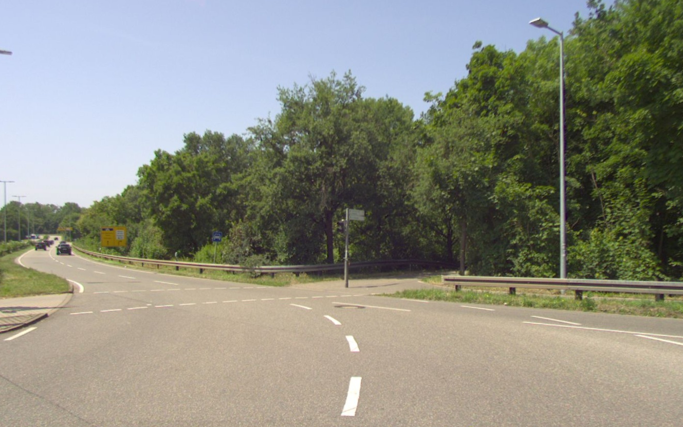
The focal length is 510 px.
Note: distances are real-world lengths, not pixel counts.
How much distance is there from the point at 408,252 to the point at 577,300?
20.9m

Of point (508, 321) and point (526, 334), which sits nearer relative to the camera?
point (526, 334)

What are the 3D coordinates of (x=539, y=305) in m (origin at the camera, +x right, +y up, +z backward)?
(5.54, -2.52, -14.48)

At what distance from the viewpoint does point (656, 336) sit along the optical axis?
9.11m

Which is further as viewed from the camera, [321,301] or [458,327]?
[321,301]

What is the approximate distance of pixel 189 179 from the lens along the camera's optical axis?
40.0 metres

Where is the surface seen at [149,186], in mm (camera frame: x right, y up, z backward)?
(-15066, 2071, -39950)

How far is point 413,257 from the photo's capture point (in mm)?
34522

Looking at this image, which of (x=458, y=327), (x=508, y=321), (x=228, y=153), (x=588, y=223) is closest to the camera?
(x=458, y=327)

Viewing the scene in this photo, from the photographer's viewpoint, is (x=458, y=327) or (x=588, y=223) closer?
(x=458, y=327)

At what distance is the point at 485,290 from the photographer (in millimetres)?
19625

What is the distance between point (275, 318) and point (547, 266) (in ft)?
38.7

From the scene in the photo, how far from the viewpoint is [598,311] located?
13.3 meters

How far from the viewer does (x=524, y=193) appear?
19557 millimetres

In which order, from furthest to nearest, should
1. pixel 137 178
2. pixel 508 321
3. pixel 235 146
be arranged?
1. pixel 235 146
2. pixel 137 178
3. pixel 508 321

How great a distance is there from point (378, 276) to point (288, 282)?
6463mm

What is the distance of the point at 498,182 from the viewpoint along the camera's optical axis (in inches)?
908

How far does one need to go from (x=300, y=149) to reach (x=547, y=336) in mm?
21125

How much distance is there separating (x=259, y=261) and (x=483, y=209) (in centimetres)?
1180

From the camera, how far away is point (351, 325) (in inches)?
412

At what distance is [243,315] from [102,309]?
4.19 metres

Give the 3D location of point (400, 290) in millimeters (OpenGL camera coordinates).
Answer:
(2430, -3124, -21286)

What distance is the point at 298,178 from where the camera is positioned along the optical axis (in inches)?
1044
